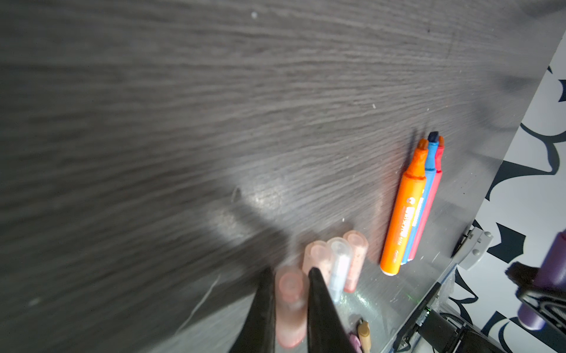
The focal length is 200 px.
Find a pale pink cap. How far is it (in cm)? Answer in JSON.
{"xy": [354, 237], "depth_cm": 12.5}
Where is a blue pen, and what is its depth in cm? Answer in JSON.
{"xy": [433, 136], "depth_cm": 14.0}
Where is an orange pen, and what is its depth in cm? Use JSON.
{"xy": [413, 180], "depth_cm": 14.1}
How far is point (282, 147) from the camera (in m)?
0.075
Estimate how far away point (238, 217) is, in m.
0.074
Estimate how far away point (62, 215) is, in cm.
4.5
